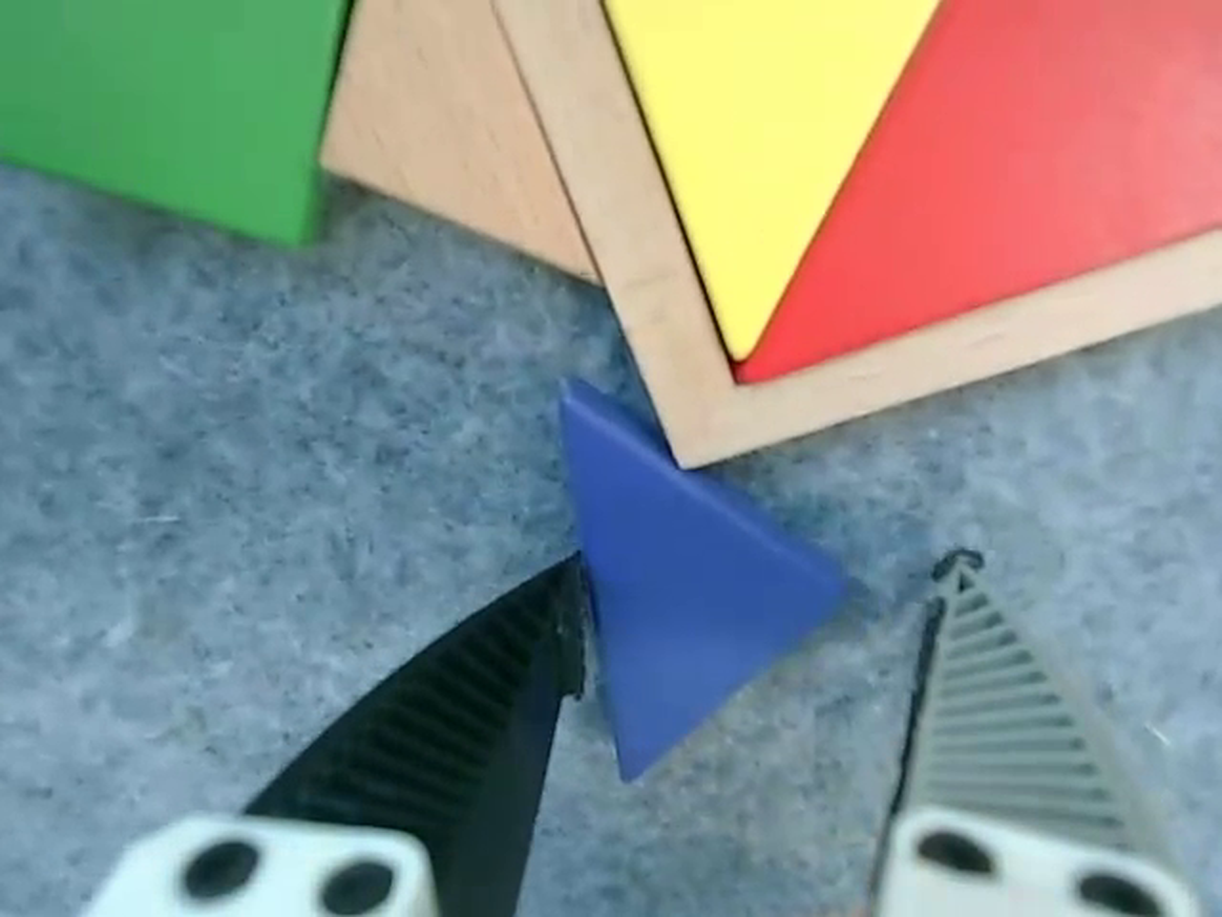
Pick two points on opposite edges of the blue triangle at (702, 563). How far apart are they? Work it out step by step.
True size ≈ 3.0 cm
Edges: (591, 582), (809, 546)
Apparent size = sqrt((809 - 591)^2 + (582 - 546)^2) = 221 px
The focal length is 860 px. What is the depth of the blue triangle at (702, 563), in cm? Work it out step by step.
Depth = focal length * true size / apparent size = 860 * 3.0 / 221 = 11.7 cm
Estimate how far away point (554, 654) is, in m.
0.115
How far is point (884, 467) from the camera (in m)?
0.117
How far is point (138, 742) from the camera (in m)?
0.146
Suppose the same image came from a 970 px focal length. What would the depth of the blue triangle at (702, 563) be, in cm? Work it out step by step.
Depth = focal length * true size / apparent size = 970 * 3.0 / 221 = 13.2 cm
